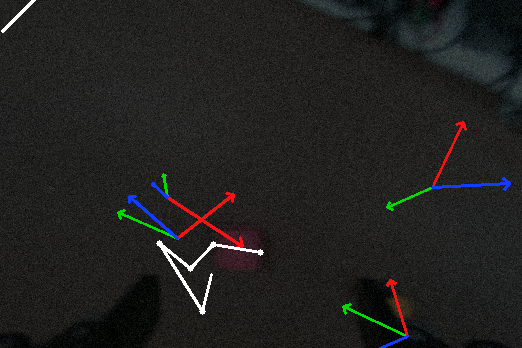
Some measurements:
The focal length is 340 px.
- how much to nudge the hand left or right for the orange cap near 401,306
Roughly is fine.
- It comes to 189 millimetres to the right.
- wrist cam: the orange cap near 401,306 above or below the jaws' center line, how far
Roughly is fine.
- Offset is 170 millimetres down.
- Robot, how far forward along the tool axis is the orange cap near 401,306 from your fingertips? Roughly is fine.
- Something like 318 millimetres.
